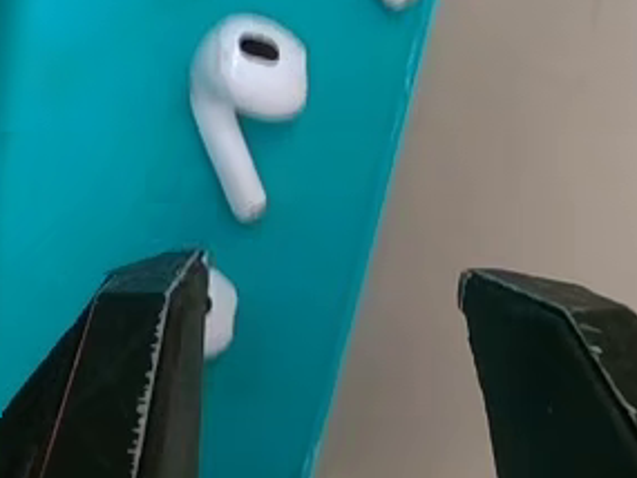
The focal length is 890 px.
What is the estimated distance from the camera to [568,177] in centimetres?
15.0

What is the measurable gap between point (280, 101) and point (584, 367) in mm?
67

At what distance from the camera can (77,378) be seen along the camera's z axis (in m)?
0.07

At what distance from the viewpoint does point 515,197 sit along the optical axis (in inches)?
5.83

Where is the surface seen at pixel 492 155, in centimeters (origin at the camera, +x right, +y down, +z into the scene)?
(2.8, -1.4, 14.5)

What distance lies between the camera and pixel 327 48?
0.13 m

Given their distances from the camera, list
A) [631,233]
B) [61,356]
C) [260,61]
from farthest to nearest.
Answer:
[631,233] > [260,61] > [61,356]

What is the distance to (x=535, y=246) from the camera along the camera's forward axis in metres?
0.15

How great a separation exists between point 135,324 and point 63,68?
0.06 metres

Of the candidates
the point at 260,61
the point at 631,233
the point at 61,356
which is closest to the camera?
the point at 61,356

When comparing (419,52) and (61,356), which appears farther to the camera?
(419,52)

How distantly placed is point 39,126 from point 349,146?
47 millimetres

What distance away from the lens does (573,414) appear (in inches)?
2.99

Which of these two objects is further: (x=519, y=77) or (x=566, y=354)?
(x=519, y=77)

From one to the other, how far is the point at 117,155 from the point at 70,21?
0.02 meters

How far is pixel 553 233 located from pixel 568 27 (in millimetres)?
34

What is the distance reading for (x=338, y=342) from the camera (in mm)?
144

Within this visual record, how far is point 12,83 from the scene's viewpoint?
126 mm

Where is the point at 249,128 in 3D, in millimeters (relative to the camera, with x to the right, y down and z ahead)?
(-11, -17, 134)

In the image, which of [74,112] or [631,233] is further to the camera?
[631,233]

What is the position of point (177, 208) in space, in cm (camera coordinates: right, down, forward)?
(-2.2, -0.5, 13.5)

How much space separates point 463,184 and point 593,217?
25mm

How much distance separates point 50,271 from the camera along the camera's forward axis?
133 millimetres
